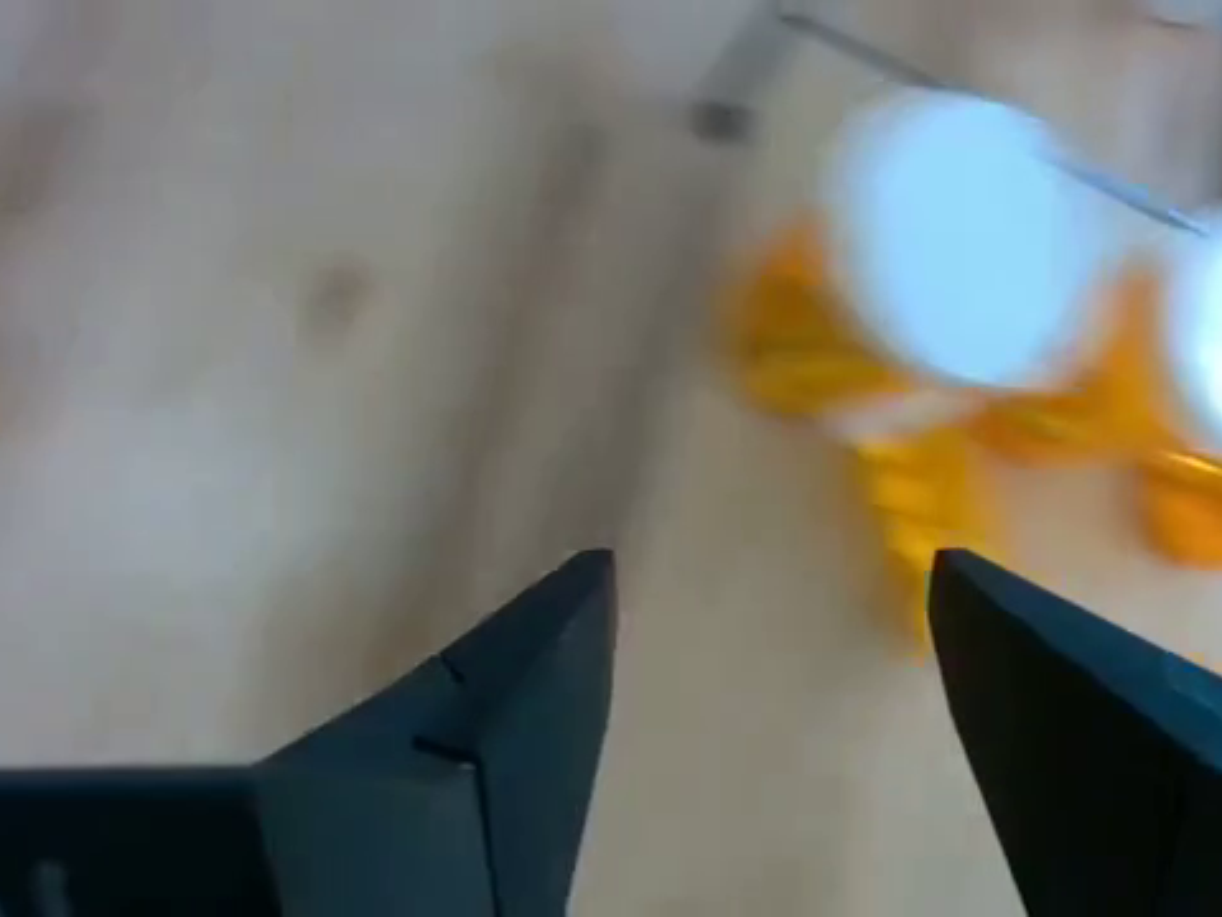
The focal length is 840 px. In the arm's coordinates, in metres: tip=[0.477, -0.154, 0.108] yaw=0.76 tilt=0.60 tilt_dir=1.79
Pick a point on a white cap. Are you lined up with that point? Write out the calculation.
White cap: at (966, 227)
Where the gripper would land if lowered vertically: (661, 600)
Offset right in the image ≈ 0.028 m
Offset up in the image ≈ 0.055 m
Image right, in the arm's axes = (cos(yaw), sin(yaw)) = (cos(0.76), sin(0.76)) = (0.725, 0.689)
Image up, in the arm's axes = (-sin(yaw), cos(yaw)) = (-0.689, 0.725)
Move = offset right × image right + offset up × image up = 0.028 × (0.725, 0.689) + 0.055 × (-0.689, 0.725) = (-0.018, 0.059) m
New position = tip + move = (0.477, -0.154) + (-0.018, 0.059) = (0.459, -0.095) m
Distance to move = √((-0.018)² + 0.059²) = 0.062 m
Lined up (within 0.02 m)? 0.062 ≥ 0.02, so no
